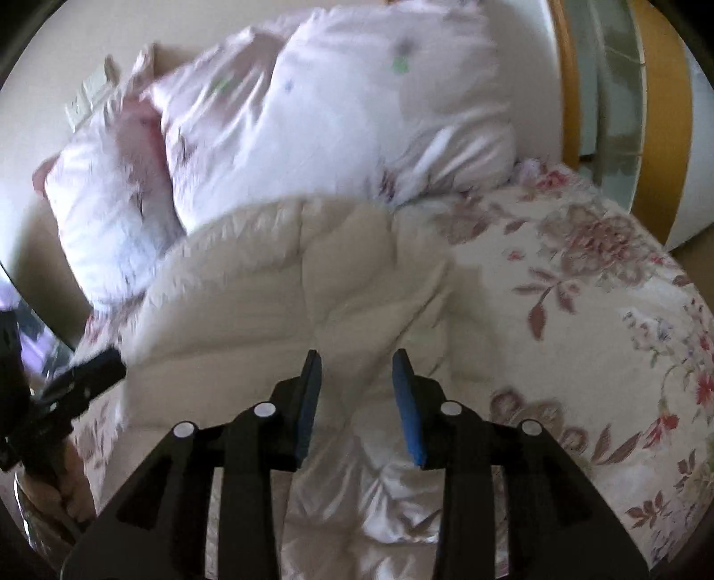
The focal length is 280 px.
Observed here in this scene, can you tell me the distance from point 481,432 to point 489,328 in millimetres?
173

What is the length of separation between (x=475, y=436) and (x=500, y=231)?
0.296m

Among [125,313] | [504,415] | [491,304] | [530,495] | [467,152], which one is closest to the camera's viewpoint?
[530,495]

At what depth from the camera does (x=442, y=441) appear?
69 mm

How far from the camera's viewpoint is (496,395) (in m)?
0.177

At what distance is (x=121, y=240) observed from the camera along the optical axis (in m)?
0.362

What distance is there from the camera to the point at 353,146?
0.292m

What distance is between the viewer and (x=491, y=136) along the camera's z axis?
30.4cm

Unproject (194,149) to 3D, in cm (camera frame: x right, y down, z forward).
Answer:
(-23.8, -21.1, 31.5)

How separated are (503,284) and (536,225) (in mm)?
117

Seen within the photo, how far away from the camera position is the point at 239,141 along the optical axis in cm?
30.3

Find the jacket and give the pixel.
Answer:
(285, 290)

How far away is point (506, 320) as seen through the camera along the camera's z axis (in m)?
0.219

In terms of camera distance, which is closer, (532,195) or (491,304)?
(491,304)

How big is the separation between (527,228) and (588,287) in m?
0.112

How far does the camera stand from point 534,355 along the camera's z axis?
187 millimetres

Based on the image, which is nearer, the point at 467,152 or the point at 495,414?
the point at 495,414

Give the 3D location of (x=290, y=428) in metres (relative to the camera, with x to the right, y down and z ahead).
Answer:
(-0.019, 0.040, 0.073)
